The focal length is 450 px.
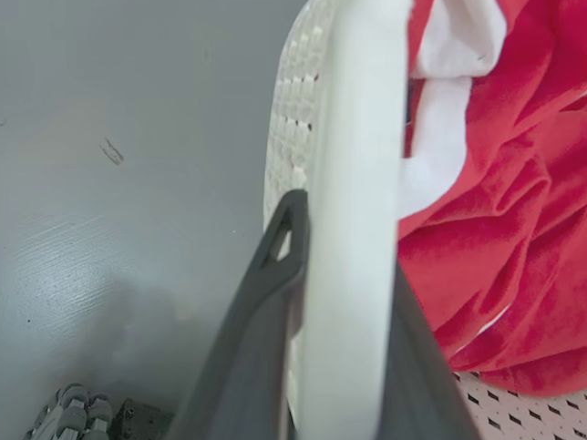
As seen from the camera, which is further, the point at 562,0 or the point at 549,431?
the point at 549,431

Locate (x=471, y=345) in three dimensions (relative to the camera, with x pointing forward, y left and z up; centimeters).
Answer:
(18.6, -7.4, -5.2)

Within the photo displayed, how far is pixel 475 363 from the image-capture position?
18.4 centimetres

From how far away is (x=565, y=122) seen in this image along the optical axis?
18.0 centimetres

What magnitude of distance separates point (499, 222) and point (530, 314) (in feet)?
0.197

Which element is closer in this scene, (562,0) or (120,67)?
(562,0)

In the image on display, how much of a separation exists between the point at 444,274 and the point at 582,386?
0.113 m

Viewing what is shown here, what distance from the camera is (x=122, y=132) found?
7.23 inches

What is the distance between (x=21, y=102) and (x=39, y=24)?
0.032 meters

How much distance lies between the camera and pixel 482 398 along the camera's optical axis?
205 mm

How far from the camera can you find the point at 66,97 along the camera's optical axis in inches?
6.93

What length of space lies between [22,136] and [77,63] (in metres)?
0.037

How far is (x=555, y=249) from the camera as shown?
0.177m

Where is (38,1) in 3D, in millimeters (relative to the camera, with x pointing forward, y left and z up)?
(167, 101, 86)

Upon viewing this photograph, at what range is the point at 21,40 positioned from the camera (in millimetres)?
169

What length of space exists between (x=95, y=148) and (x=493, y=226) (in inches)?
6.16

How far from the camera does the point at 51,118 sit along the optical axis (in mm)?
177

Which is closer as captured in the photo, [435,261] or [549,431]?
[435,261]

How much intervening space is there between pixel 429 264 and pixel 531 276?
0.067 metres

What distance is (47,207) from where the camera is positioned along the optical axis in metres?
0.186

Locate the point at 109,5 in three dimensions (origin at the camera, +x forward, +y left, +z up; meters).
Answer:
(0.173, 0.075, 0.088)
